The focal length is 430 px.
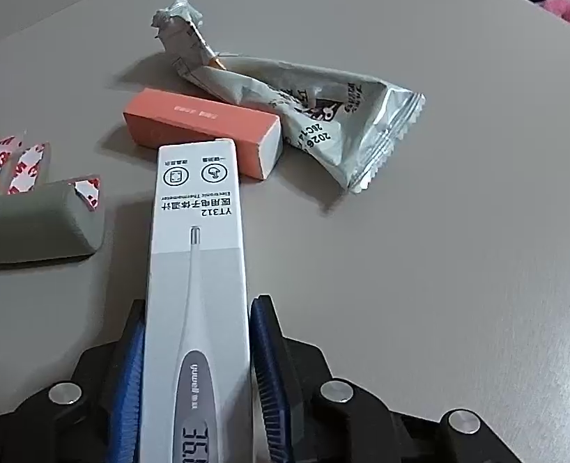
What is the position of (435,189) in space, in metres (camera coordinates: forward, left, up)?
(0.159, -0.059, 0.015)

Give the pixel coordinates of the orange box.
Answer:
(201, 131)

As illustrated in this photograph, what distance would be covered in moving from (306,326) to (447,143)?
0.10 meters

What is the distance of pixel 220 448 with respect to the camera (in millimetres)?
86

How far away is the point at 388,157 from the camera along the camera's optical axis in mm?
169

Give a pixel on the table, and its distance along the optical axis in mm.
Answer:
(515, 225), 147 mm

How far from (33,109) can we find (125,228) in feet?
0.39

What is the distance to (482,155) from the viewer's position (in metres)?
0.17

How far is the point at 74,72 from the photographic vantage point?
0.744 ft

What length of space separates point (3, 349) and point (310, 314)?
110 mm

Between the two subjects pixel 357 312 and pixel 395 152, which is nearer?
pixel 357 312

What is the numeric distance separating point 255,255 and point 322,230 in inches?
1.00

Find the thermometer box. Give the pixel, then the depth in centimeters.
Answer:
[198,329], 10.3 centimeters

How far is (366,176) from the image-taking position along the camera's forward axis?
0.15 meters

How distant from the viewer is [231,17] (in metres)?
0.25

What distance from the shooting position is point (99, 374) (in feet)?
0.27

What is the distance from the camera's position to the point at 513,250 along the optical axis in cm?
14.2

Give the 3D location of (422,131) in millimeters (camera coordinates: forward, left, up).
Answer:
(177, -61, 42)

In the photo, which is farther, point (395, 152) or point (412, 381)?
point (395, 152)

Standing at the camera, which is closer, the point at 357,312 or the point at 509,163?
the point at 357,312
